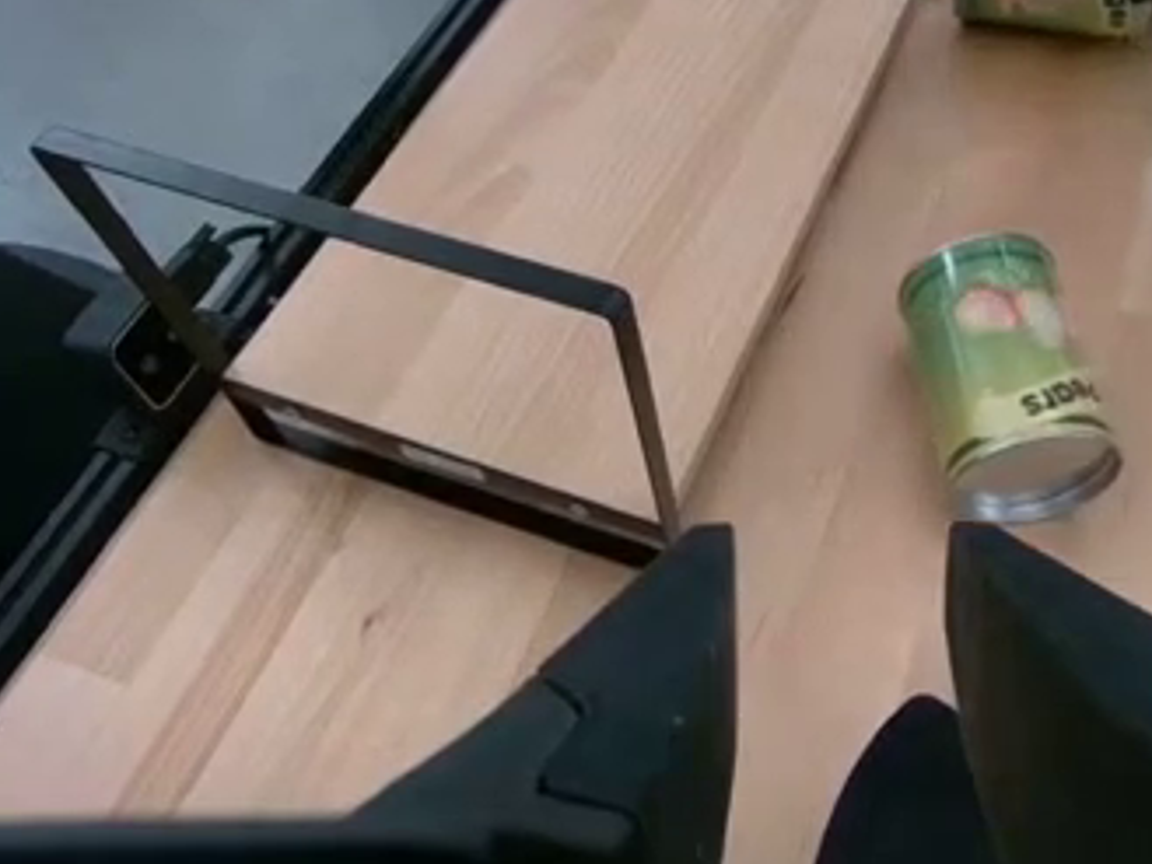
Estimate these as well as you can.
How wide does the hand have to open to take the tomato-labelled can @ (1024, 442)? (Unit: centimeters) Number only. 5.9
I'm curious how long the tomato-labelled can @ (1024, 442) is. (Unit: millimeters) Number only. 118
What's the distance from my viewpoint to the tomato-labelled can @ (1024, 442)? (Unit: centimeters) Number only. 41.1
